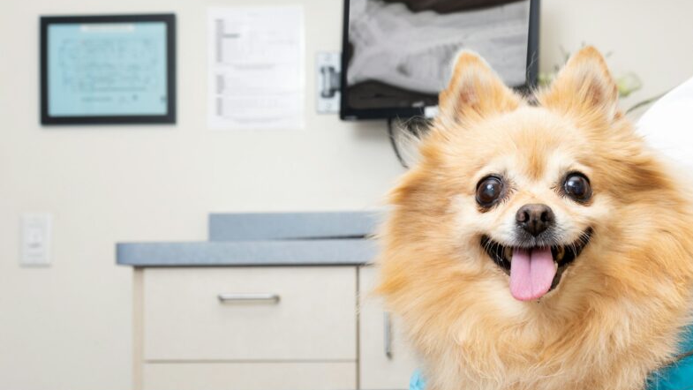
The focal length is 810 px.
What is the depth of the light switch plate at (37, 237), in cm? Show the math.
Edge pixels: (35, 212), (35, 267)
True size ≈ 22.0 cm
Apparent size = 267 - 212 = 55 px
Depth = focal length * true size / apparent size = 810 * 22.0 / 55 = 324.0 cm
